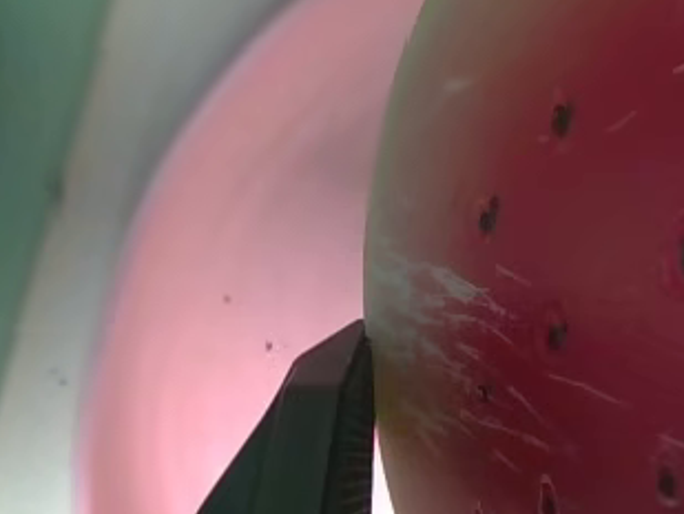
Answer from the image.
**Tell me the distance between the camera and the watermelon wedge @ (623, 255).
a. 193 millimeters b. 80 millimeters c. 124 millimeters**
b.

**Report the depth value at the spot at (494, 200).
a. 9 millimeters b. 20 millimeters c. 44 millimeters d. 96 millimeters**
d.

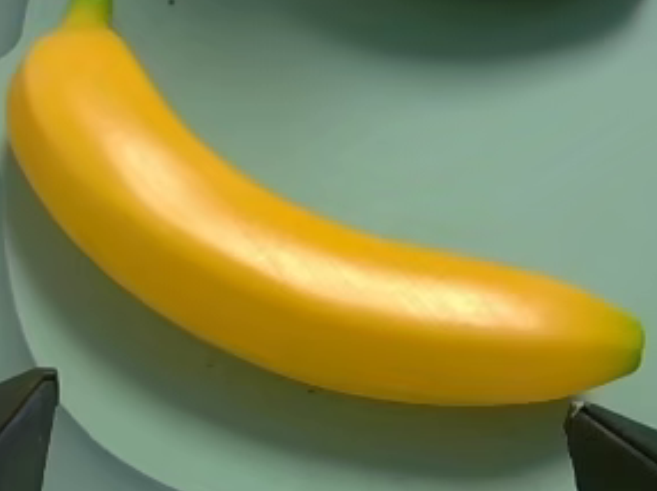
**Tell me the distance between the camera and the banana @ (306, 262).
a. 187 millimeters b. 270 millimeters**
a.

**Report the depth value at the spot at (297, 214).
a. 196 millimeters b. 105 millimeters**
a.

